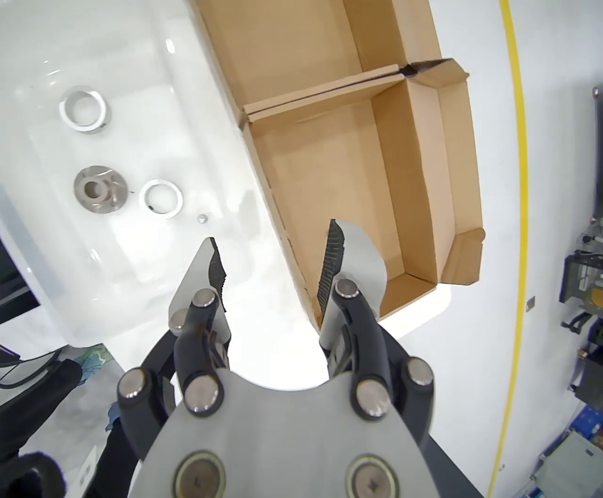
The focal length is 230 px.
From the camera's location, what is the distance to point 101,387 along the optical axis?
1.011m

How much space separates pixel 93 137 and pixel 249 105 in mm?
188

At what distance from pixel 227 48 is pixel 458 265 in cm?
49.1

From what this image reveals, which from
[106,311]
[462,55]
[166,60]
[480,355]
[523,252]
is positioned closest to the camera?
[166,60]

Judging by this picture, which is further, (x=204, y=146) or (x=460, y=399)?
(x=460, y=399)

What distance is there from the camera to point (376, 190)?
370 mm

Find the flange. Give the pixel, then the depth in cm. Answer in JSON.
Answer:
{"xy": [101, 190], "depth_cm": 25.3}

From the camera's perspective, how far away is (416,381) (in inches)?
2.55

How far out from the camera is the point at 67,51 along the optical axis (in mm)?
227

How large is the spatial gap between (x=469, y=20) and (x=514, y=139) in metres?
0.768

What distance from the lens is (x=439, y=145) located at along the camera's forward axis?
0.402 meters

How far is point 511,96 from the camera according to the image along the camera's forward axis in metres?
1.247

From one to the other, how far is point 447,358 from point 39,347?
2.291m

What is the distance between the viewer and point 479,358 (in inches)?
69.88

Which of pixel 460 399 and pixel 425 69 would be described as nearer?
pixel 425 69

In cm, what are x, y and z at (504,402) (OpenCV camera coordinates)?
(229.5, 169.1, 211.9)

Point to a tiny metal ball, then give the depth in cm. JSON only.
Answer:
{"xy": [203, 218], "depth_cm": 30.6}

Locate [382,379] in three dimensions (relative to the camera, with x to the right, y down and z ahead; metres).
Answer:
(0.026, 0.038, 0.061)

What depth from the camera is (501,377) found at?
77.16 inches
